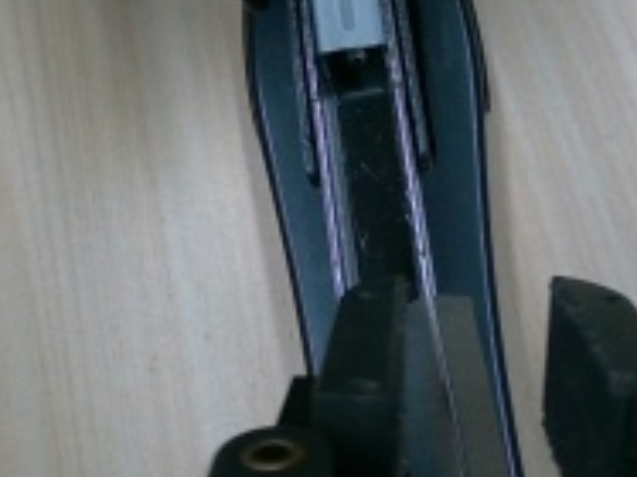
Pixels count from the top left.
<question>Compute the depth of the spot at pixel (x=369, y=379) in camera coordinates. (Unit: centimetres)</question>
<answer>7.5</answer>
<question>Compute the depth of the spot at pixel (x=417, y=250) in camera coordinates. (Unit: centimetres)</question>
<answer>13.1</answer>
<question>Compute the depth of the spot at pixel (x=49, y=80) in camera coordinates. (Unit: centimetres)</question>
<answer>19.6</answer>
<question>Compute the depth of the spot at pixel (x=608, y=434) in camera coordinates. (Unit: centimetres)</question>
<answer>7.5</answer>
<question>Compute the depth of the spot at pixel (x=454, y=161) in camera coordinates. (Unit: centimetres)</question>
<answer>15.3</answer>
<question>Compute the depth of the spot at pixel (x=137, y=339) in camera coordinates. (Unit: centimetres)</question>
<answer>17.4</answer>
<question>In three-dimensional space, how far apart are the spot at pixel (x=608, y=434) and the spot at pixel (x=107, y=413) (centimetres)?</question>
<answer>12.5</answer>
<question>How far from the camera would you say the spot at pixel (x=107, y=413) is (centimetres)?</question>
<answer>17.1</answer>
